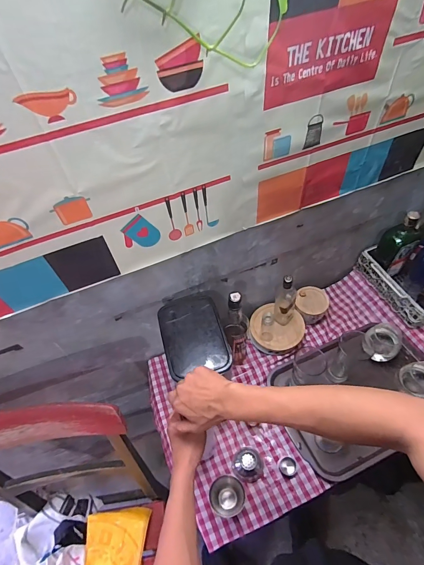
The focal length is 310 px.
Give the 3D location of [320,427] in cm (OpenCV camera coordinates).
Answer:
(13.2, 17.9, 36.5)

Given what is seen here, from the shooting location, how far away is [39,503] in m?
0.855

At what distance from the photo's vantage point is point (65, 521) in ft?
2.708

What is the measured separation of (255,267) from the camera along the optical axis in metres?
0.807

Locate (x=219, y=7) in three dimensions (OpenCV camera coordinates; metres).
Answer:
(0.009, -0.328, 0.402)

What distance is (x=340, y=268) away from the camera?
0.967 m

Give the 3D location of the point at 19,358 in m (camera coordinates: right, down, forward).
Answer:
(-0.439, 0.178, 0.695)

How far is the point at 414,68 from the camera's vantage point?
1.852ft

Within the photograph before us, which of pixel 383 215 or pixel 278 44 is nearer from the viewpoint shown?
pixel 278 44

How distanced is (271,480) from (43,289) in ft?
2.123

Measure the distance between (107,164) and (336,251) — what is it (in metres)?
0.678

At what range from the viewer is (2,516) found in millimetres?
1206

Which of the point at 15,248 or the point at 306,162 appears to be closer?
the point at 15,248

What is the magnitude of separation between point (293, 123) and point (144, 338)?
603 mm

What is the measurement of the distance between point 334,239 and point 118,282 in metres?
0.584

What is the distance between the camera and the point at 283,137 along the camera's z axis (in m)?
0.570

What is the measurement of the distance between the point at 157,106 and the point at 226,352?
1.466 feet

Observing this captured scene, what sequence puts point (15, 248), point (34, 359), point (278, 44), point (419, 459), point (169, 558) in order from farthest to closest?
point (34, 359)
point (15, 248)
point (278, 44)
point (169, 558)
point (419, 459)

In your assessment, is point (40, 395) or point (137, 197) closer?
point (137, 197)

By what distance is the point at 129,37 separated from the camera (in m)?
0.389

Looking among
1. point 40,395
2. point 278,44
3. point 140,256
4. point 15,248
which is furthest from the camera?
point 40,395

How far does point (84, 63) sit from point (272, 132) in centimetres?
30.5

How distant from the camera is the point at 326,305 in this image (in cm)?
89.2
